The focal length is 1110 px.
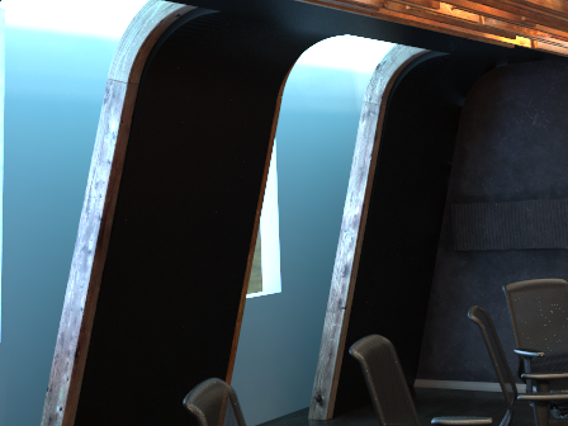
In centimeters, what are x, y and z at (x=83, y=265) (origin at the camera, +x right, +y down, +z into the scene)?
(-125, 31, 731)

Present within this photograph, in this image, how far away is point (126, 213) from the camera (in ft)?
24.1

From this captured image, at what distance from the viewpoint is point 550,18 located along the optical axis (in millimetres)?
7045

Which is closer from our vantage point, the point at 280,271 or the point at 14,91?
the point at 14,91

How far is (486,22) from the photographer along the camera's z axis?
7.02 metres

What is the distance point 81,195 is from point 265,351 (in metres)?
2.68

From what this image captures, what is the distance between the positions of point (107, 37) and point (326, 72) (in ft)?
10.7

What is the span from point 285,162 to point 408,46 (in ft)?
7.29

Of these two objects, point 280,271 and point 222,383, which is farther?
point 280,271

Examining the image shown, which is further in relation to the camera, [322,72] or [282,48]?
[322,72]

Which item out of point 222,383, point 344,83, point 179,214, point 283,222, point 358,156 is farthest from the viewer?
point 344,83

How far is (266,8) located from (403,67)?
3.26 meters

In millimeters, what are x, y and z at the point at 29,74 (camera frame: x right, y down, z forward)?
(-1811, -976, 7998)

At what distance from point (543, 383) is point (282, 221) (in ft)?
13.7

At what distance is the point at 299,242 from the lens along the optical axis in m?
10.9

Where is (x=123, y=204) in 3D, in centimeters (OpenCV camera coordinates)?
(-102, -6, 732)

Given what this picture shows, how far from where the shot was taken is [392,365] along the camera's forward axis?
5723 millimetres

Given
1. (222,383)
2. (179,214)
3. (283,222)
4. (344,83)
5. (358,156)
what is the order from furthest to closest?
(344,83)
(283,222)
(358,156)
(179,214)
(222,383)

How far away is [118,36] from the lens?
28.7 feet

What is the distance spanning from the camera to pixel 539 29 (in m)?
7.41

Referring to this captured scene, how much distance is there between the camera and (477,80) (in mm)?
11071

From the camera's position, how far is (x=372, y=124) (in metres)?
9.88

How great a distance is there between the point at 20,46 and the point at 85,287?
1.83m
